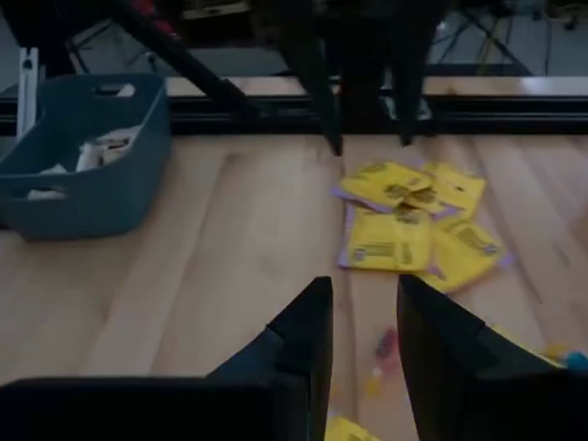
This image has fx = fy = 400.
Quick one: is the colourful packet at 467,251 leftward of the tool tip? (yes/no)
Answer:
No
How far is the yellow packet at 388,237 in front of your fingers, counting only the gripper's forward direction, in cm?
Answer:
22.0 cm ahead.
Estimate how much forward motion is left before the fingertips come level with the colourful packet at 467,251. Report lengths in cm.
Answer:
Estimated 20.6 cm.
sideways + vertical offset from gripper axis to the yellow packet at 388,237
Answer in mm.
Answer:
Aligning the claw with the yellow packet at 388,237 in the end effector's frame takes 50 mm right and 76 mm down.
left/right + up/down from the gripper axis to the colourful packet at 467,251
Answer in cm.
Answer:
The gripper should go 11.4 cm right and 8.3 cm down.
